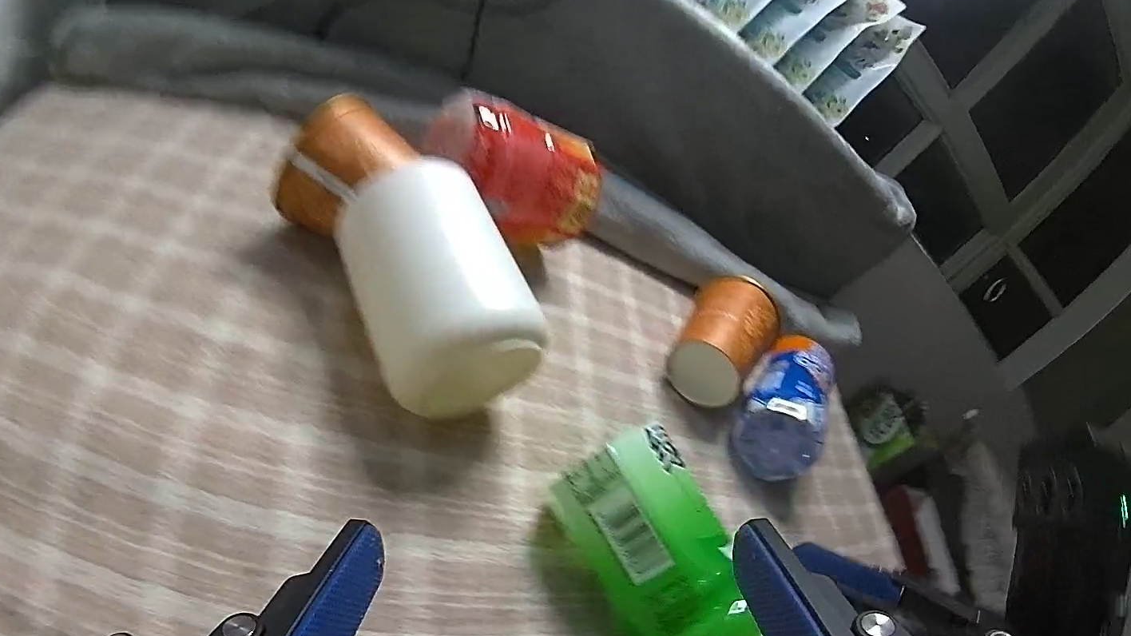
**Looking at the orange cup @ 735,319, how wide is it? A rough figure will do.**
5 cm

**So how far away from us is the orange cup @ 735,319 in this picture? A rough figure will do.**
31 cm

